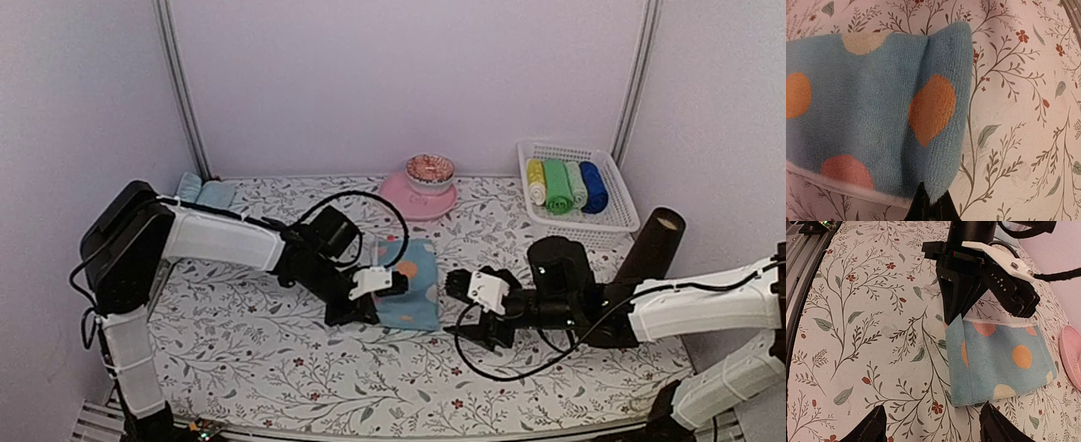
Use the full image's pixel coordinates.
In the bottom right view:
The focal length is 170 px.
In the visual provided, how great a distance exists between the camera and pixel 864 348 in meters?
0.196

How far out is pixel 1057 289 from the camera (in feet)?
1.645

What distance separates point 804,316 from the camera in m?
0.183

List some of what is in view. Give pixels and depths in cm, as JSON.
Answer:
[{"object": "towel", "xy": [999, 363], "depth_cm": 23.6}]

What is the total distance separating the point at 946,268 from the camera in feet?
0.539

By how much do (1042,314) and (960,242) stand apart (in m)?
0.347

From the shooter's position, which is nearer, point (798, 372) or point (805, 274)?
point (798, 372)

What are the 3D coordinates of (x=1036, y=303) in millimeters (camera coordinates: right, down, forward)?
(82, -22, 115)

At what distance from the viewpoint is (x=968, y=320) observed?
267mm

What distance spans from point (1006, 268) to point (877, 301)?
0.185 meters

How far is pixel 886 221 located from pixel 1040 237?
2.054 ft

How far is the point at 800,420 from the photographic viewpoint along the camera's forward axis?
0.126m

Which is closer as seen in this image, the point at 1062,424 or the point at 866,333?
the point at 866,333

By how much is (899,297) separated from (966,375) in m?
0.153

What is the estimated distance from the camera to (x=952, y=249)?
15.5 centimetres

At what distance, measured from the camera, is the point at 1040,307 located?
397mm

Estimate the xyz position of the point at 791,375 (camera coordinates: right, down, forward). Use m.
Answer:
(-0.170, 0.054, 0.145)

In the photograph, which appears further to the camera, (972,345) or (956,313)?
(972,345)
